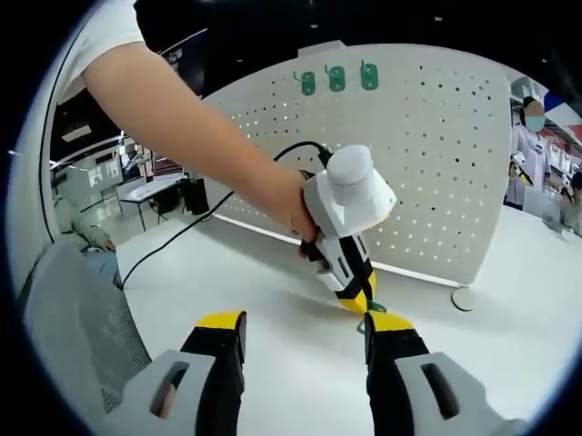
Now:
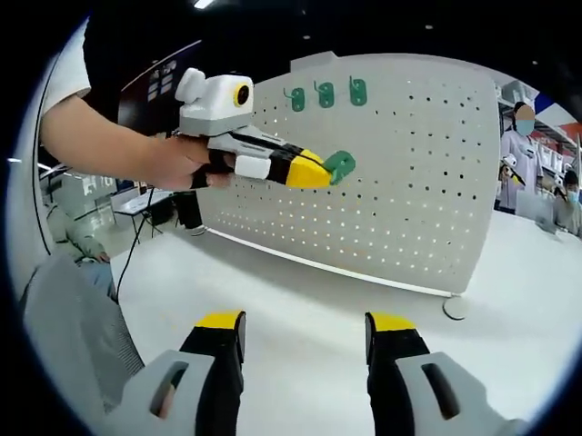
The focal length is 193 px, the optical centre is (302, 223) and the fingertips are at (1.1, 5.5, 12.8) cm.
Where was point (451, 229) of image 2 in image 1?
[461, 217]
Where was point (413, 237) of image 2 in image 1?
[423, 224]
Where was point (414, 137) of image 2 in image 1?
[425, 123]
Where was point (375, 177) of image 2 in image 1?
[386, 162]
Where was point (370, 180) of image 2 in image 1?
[381, 164]
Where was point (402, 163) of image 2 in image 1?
[413, 149]
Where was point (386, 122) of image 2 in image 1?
[397, 107]
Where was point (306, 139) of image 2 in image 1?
[316, 123]
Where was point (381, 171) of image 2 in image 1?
[392, 156]
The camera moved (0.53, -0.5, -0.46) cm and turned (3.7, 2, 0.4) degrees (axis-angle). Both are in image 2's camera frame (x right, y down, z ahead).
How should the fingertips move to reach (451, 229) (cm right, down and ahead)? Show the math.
Match in image 1: (461, 217)
Lens distortion: too large to triangulate
Depth ≈ 22.4 cm
Right of the camera ≈ 22.2 cm
Down from the camera ≈ 0.9 cm
From the fingertips = (right, down, depth) - fingertips = (22.2, 0.9, 22.4) - (1.1, 5.5, 12.8) = (21.1, -4.6, 9.6) cm
Between the fingers? no
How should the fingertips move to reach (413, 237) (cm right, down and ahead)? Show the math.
Match in image 1: (423, 224)
Lens distortion: too large to triangulate
Depth ≈ 26.3 cm
Right of the camera ≈ 17.2 cm
Down from the camera ≈ 2.2 cm
From the fingertips = (right, down, depth) - fingertips = (17.2, 2.2, 26.3) - (1.1, 5.5, 12.8) = (16.1, -3.3, 13.5) cm
Between the fingers? no
